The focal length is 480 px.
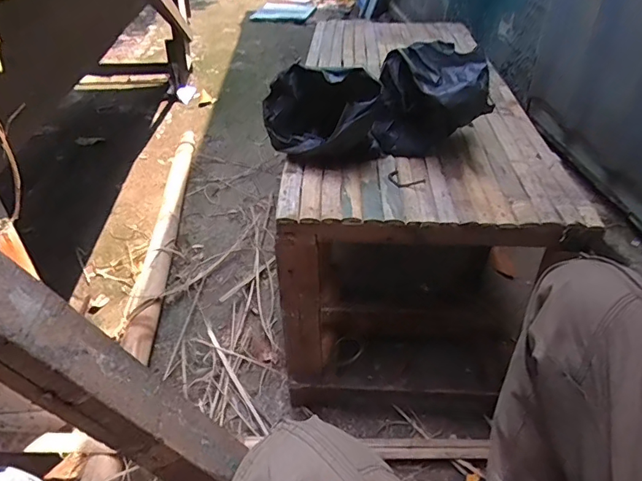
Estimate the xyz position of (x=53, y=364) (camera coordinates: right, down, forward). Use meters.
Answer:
(-0.189, 0.088, 0.337)

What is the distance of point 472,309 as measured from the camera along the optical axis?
1.059m

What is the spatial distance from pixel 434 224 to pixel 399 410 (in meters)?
0.405

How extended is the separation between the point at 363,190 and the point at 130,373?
0.435 meters

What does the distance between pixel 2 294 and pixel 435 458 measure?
0.749 meters

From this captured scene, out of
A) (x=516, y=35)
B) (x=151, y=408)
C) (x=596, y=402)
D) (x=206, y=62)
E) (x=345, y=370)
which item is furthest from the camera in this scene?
(x=206, y=62)

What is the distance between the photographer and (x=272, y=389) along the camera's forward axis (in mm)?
953

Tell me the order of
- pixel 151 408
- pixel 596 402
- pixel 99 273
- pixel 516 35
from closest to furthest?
pixel 151 408 < pixel 596 402 < pixel 99 273 < pixel 516 35

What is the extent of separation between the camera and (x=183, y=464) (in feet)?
1.404

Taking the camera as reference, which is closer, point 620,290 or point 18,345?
point 18,345

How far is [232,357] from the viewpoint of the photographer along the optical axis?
0.986 m

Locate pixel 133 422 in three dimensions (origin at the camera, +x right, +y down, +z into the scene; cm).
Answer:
(-15.1, 14.7, 38.4)

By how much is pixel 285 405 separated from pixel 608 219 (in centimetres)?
98.2

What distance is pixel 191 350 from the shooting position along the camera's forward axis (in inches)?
39.76

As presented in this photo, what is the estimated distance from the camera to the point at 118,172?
5.368 ft

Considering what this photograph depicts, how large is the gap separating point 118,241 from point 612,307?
1208 mm

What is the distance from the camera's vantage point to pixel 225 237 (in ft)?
4.395

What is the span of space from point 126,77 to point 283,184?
1980 mm

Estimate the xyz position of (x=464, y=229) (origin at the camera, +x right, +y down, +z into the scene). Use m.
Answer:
(0.201, -0.015, 0.667)

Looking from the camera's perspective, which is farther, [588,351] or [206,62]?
[206,62]

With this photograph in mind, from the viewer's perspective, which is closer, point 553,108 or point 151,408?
point 151,408

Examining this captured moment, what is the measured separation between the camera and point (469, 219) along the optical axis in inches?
26.29

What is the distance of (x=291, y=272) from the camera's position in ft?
2.385
